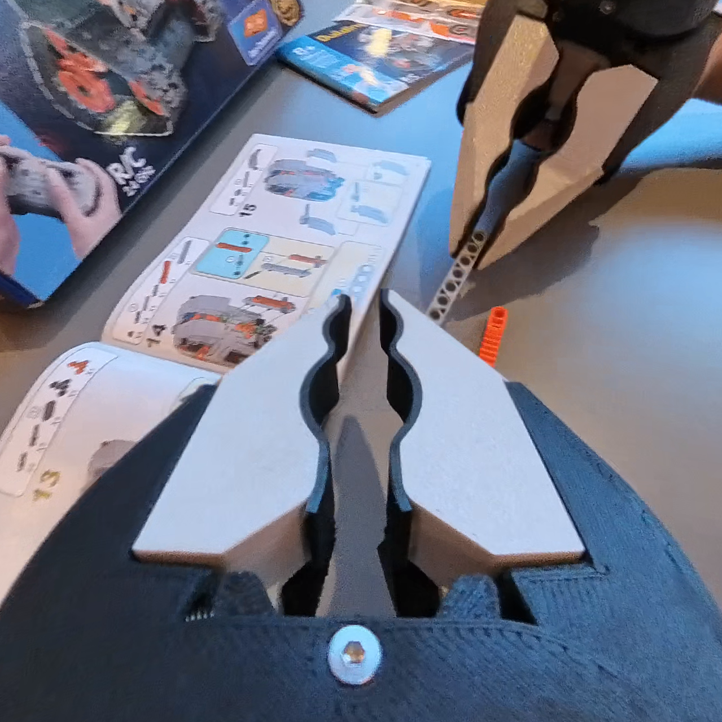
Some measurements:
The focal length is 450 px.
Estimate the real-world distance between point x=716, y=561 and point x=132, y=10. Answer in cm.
The real-world distance between point x=716, y=561 and point x=132, y=10 is approximately 37.2 cm.
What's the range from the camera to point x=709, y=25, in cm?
The distance between the lens and point x=709, y=25 is 17.3 cm.
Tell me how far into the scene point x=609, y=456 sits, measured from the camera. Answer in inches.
The depth of point x=609, y=456 is 7.3 in.
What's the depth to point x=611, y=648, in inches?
In this image, the depth of point x=611, y=648 is roughly 2.2 in.
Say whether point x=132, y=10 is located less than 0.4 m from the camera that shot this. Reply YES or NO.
YES.
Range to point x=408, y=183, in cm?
Point x=408, y=183 is at a depth of 27.8 cm.
